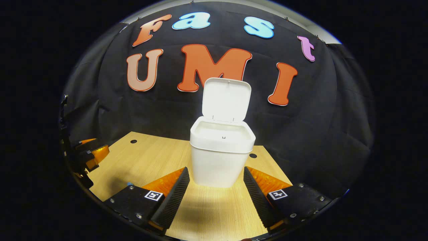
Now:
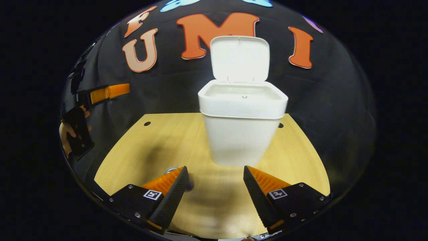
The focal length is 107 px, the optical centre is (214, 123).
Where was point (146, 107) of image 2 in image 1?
[134, 125]
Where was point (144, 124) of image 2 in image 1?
[131, 141]
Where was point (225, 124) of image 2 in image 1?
[207, 154]
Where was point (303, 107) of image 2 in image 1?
[277, 139]
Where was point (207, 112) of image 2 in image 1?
[194, 145]
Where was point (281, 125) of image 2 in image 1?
[254, 156]
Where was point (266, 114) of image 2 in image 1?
[239, 150]
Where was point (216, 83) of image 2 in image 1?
[203, 120]
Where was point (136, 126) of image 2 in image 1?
[122, 141]
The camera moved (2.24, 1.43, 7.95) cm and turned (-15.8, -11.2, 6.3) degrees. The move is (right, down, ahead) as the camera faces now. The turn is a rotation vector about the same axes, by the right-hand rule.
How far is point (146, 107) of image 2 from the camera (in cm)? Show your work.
In image 1: (134, 125)
Lens distortion: too large to triangulate
Depth ≈ 64.9 cm
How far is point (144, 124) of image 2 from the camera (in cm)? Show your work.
In image 1: (131, 141)
Lens distortion: too large to triangulate
Depth ≈ 61.0 cm
